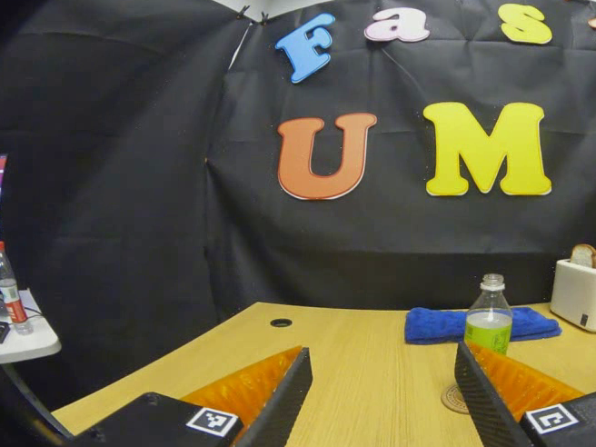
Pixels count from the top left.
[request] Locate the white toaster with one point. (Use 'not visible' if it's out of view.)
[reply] <590, 294>
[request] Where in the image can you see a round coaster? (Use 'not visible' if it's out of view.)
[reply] <450, 400>
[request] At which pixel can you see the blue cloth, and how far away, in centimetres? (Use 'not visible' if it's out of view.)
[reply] <435, 324>, 52 cm
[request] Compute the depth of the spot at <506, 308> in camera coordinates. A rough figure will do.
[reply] 25 cm
